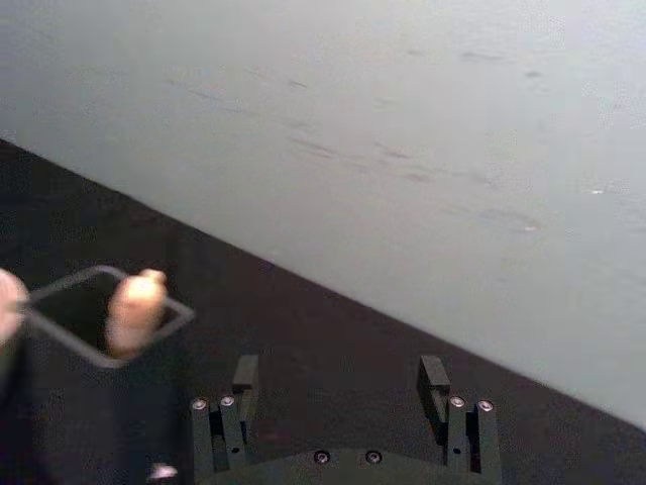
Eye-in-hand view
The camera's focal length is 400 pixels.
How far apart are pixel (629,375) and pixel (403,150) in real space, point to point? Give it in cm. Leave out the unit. 31.9
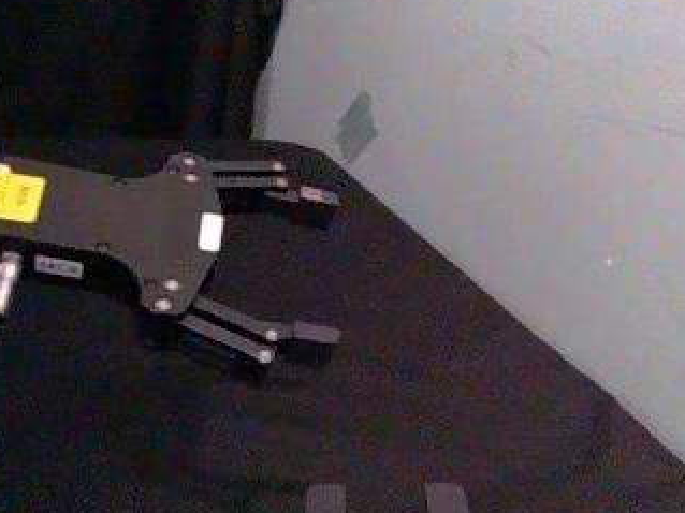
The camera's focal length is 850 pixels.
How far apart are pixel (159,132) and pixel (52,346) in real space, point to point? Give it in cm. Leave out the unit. 53.5
